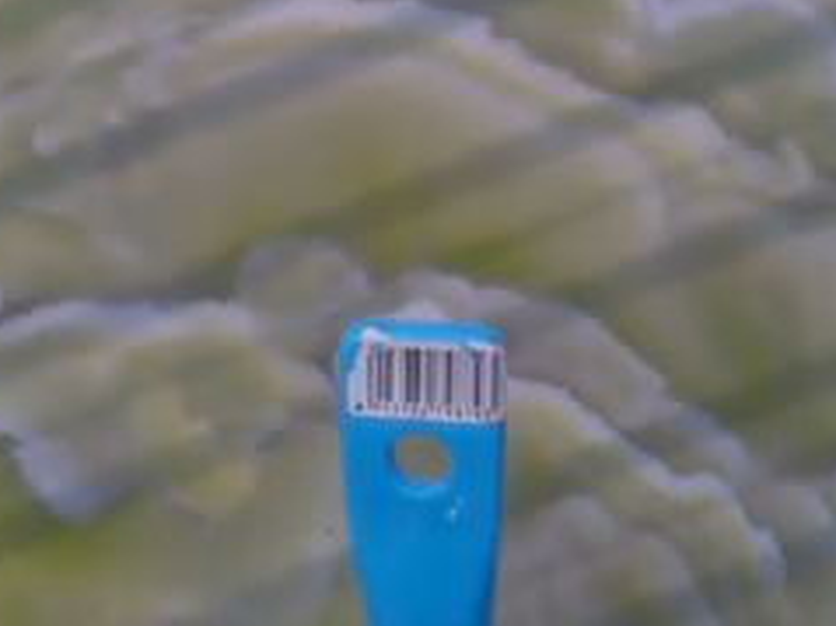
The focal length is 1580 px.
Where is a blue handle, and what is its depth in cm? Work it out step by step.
Position in the image: (418, 365)
Edge pixels: (355, 535), (498, 535)
Apparent size = 498 − 355 = 143 px
True size ≈ 1.4 cm
Depth = focal length × true size / apparent size = 1580 × 1.4 / 143 = 15.5 cm
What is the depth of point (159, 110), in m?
0.397
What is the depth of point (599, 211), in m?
0.394
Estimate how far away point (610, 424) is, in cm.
39.4
